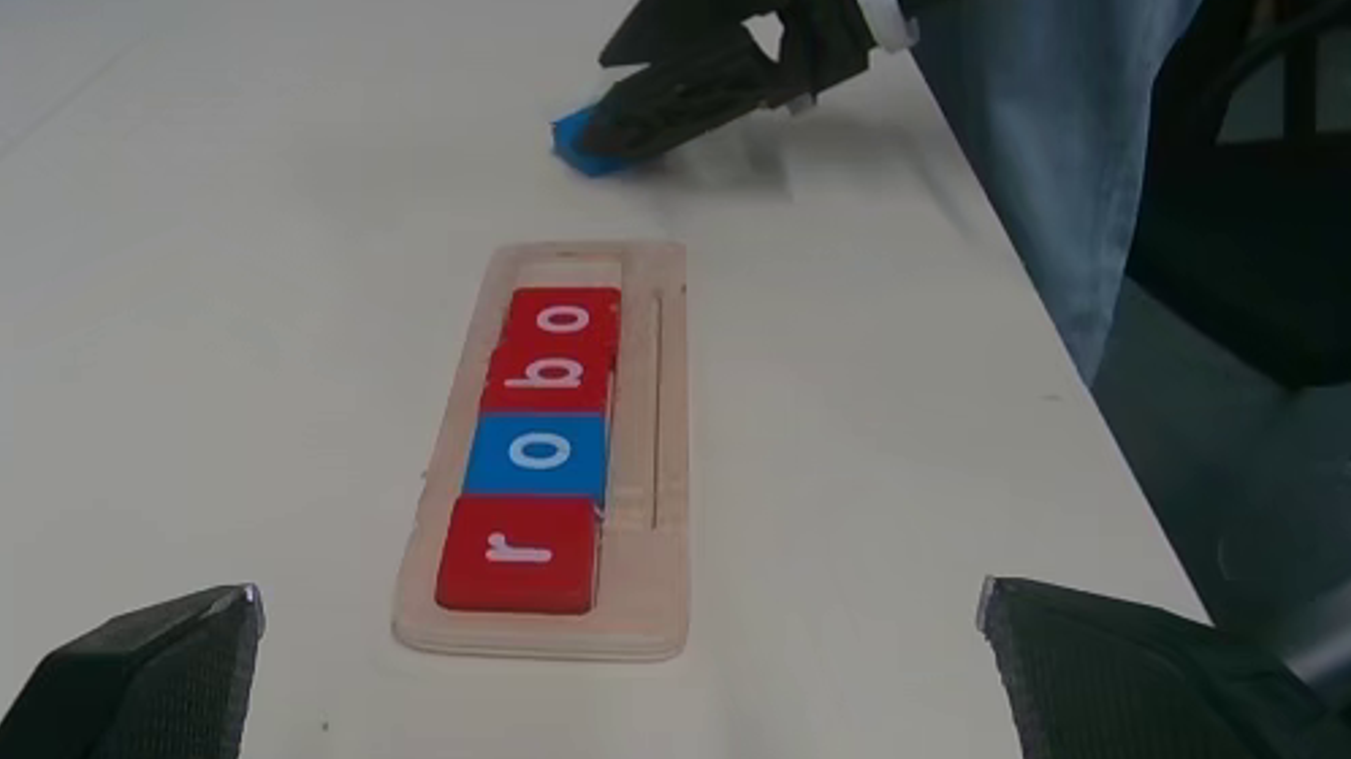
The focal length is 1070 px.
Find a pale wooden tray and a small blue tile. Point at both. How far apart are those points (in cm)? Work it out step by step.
Pale wooden tray: pixel (638, 616), depth ≈ 19.5 cm
Small blue tile: pixel (524, 454), depth ≈ 22.2 cm
Gap in the image plane ≈ 3.8 cm
Depth gap = 22.2 − 19.5 = 2.7 cm
Distance = √(gap in the image plane² + depth gap²) = √(3.8² + 2.7²) = 4.7 cm
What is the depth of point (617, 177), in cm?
34.6
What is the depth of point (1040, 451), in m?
0.233
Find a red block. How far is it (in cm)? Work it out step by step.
Location: (519, 554)
Edge pixels: (443, 555), (595, 555)
Apparent span = 595 − 443 = 152 px
Physical span ≈ 2.9 cm
Depth = focal length × physical span ÷ apparent span = 1070 × 2.9 ÷ 152 = 20.4 cm
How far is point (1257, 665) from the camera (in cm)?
7.4
